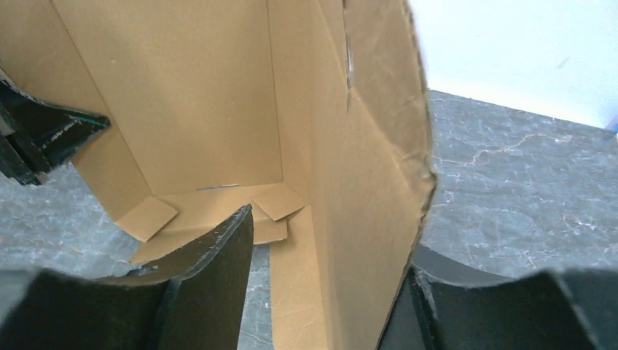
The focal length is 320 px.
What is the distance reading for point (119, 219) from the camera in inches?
15.45

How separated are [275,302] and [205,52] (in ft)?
0.878

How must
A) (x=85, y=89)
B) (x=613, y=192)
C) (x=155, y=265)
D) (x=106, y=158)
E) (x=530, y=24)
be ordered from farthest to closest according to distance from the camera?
(x=530, y=24)
(x=613, y=192)
(x=106, y=158)
(x=85, y=89)
(x=155, y=265)

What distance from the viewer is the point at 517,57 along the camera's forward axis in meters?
0.526

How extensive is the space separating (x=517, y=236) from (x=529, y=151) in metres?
0.173

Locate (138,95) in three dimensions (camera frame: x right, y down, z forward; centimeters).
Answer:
(-17.4, -8.3, 32.4)

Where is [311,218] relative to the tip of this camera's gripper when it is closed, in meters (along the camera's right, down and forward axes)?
(0.007, 0.036, 0.242)

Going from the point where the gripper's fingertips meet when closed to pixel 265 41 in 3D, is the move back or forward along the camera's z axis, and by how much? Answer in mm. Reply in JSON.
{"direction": "forward", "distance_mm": 160}

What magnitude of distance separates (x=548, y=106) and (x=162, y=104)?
24.69 inches

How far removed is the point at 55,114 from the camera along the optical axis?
0.913 feet

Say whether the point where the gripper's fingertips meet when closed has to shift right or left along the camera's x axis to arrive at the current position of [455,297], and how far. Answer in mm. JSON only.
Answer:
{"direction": "right", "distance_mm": 23}

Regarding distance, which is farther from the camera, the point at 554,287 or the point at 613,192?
the point at 613,192

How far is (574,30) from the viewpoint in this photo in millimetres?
472

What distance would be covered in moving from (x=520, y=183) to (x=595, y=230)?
0.323ft

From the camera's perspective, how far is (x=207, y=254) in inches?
3.44

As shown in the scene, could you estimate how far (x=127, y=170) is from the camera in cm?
37.5

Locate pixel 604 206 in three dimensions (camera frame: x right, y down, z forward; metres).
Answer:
(0.402, 0.041, 0.423)

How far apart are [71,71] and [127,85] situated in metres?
0.046

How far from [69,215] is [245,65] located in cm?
31.5

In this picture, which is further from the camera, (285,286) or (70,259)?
(70,259)

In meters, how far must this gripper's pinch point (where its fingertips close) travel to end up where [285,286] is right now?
0.223

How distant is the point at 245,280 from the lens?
0.381 feet

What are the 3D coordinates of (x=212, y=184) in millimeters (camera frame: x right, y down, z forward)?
(-128, 11, 423)

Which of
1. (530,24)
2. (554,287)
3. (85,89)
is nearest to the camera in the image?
(554,287)

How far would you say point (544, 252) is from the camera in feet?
1.242

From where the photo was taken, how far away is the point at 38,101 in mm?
263

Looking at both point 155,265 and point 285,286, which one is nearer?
point 155,265
